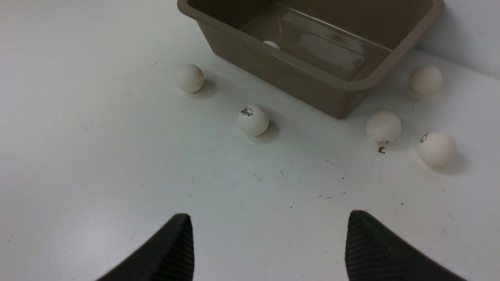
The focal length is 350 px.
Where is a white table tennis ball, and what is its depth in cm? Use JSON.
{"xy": [254, 117], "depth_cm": 43.2}
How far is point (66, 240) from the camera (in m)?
0.390
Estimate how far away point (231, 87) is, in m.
0.517
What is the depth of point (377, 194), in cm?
40.4
